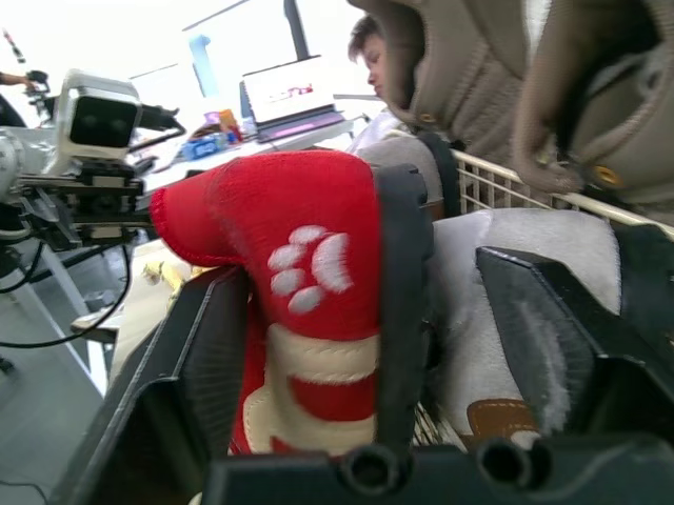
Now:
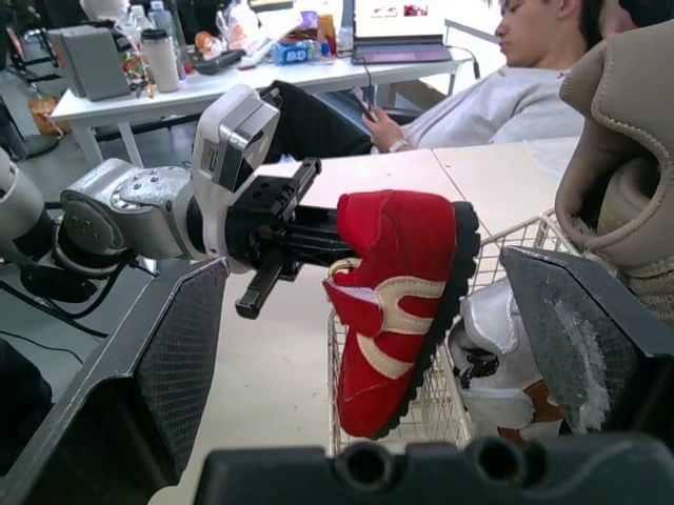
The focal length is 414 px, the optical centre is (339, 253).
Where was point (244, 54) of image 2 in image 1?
[157, 158]
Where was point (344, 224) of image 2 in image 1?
moved
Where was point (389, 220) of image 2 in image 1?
moved
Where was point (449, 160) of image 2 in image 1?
hidden
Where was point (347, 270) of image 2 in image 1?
moved
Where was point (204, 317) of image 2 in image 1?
on the gripper
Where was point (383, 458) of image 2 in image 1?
on the gripper
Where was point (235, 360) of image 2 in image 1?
hidden
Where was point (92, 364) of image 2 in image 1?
on the gripper
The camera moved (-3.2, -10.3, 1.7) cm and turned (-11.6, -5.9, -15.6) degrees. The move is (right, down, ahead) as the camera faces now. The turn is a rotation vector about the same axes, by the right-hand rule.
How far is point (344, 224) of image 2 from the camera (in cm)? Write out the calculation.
Match in image 1: it moved, so can't triangulate
Depth ≈ 18.5 cm
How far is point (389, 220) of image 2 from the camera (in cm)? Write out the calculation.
Match in image 1: it moved, so can't triangulate
Depth ≈ 17.5 cm
